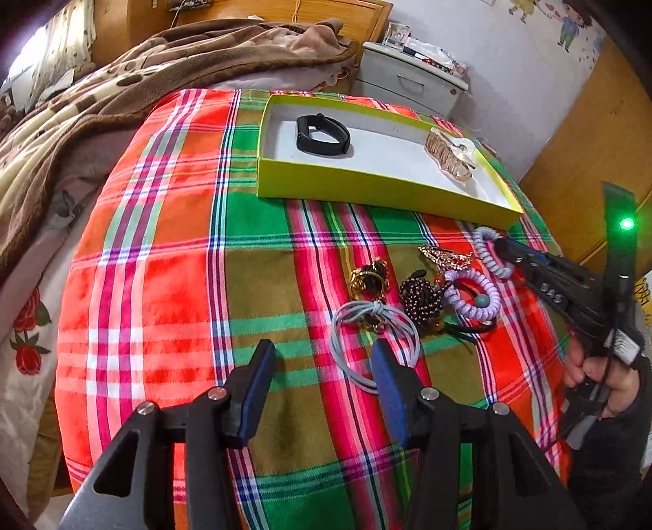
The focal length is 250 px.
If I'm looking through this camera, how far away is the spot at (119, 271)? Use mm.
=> around 121 millimetres
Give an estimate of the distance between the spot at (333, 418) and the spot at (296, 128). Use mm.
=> around 245 millimetres
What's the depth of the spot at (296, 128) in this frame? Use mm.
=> around 215 millimetres
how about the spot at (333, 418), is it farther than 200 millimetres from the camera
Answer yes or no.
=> no
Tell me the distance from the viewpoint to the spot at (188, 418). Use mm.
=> around 61 millimetres
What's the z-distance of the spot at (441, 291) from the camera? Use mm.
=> around 134 millimetres
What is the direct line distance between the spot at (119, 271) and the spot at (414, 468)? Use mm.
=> around 211 millimetres
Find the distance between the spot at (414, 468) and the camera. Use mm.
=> around 103 millimetres
